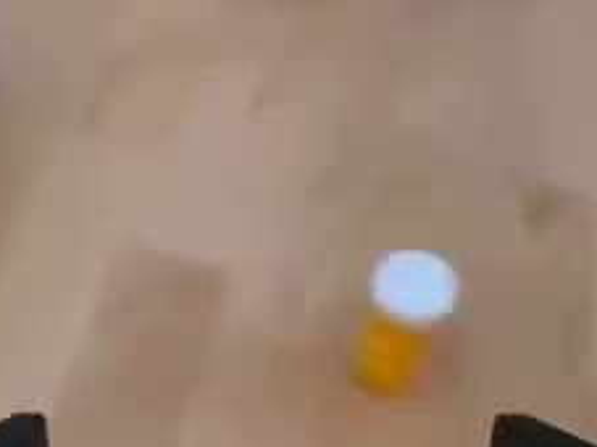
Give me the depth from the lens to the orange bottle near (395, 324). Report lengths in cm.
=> 27.4cm.
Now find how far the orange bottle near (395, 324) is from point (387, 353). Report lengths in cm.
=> ~2.3cm
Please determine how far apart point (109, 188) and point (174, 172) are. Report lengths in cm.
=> approx 2.9cm
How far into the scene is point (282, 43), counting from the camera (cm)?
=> It's about 42.3cm away.
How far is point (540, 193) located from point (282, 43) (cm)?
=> Straight line: 13.9cm.
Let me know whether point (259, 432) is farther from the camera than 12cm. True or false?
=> True.
